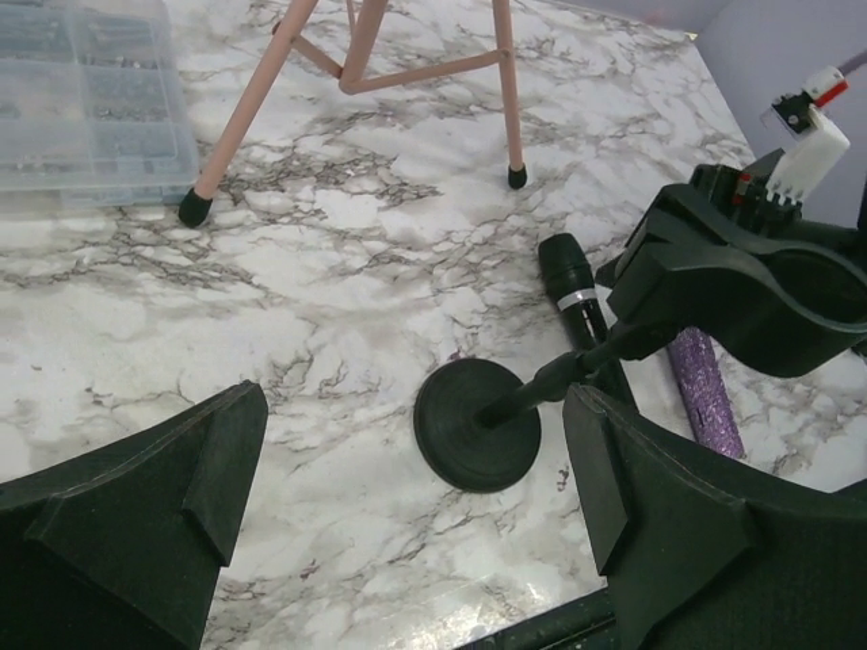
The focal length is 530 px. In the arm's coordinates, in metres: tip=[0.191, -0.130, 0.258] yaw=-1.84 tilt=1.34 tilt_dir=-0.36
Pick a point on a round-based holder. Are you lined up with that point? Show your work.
Round-based holder: pixel (477, 459)
Where the gripper would land if it went straight down: (291, 508)
Offset right in the image ≈ 0.135 m
Offset up in the image ≈ 0.041 m
Image right, in the arm's axes = (cos(yaw), sin(yaw)) = (cos(-1.84), sin(-1.84)) = (-0.266, -0.964)
Image up, in the arm's axes = (-sin(yaw), cos(yaw)) = (0.964, -0.266)
Move = offset right × image right + offset up × image up = 0.135 × (-0.266, -0.964) + 0.041 × (0.964, -0.266) = (0.004, -0.141) m
Target = tip + move = (0.191, -0.130) + (0.004, -0.141) = (0.195, -0.271) m
Length of the move = √(0.004² + (-0.141)²) = 0.141 m
Lined up (within 0.02 m)? 0.141 ≥ 0.02, so no
